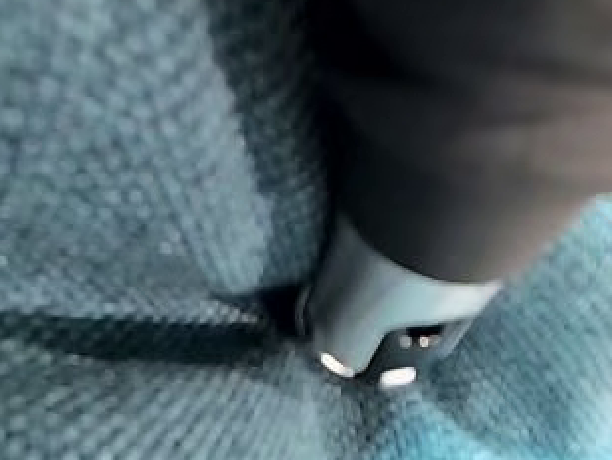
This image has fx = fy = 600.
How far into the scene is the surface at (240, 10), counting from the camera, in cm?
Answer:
The surface at (240, 10) sits about 6.5cm away.
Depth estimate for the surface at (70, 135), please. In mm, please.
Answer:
I'd say 60mm.
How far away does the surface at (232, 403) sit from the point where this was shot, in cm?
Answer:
The depth is 8.0cm.
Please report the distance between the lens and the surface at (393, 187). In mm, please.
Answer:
It's 73mm away.
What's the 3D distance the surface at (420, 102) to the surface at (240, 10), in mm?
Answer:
Estimated: 22mm.
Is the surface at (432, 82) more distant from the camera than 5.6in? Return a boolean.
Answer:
False
